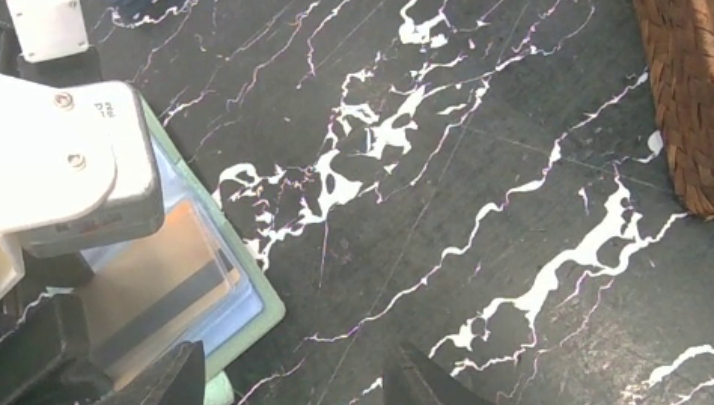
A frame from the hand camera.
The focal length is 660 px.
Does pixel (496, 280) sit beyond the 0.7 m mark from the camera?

No.

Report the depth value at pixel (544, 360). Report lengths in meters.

The depth is 0.253 m.

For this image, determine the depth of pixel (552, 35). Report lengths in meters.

Somewhere near 0.297 m.

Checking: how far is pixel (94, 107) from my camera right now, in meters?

0.174 m, roughly.

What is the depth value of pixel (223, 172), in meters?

It's about 0.327 m away.

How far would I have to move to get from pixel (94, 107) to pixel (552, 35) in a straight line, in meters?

Estimated: 0.203 m.

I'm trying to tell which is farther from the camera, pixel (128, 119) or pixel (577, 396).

I'd go with pixel (577, 396).

